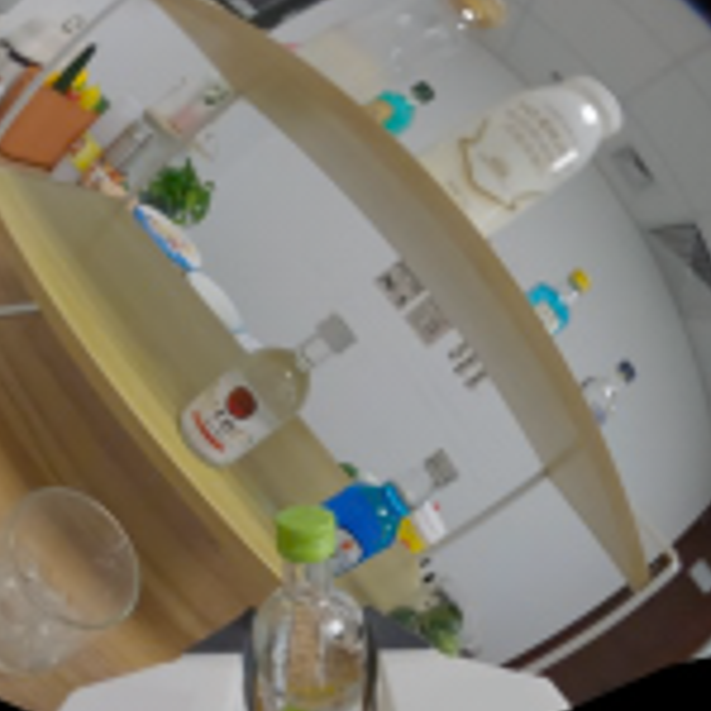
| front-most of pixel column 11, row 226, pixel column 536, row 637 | Pixel column 11, row 226. |
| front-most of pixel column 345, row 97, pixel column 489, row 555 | Pixel column 345, row 97. |
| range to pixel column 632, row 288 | 1.92 m. |
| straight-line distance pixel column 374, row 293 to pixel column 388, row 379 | 0.42 m. |
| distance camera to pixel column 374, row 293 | 1.97 m. |
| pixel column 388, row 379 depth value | 2.02 m. |
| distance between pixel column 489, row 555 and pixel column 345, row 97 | 2.46 m. |
